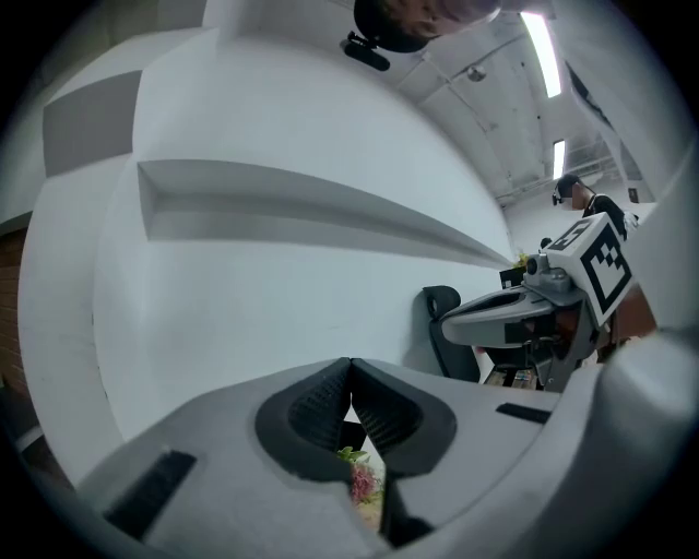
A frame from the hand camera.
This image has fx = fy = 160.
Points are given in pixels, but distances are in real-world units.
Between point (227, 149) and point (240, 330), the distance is 48.8 centimetres.
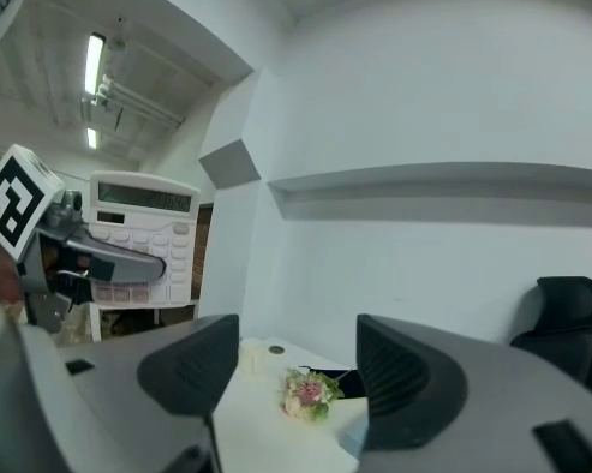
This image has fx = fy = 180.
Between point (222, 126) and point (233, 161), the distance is 24.1 centimetres.
